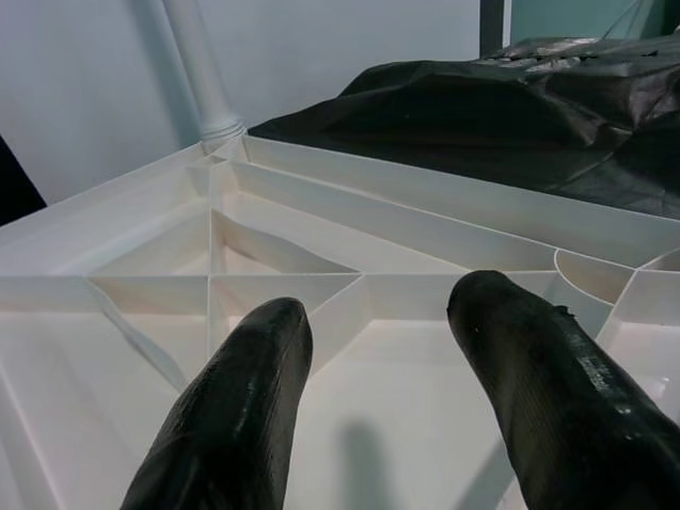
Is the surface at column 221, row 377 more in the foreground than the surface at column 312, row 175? yes
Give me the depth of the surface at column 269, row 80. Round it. about 59 centimetres
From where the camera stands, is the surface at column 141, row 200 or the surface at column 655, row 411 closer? the surface at column 655, row 411
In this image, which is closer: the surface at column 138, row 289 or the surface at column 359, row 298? the surface at column 359, row 298
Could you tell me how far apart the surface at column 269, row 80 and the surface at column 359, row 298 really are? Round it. about 48 centimetres
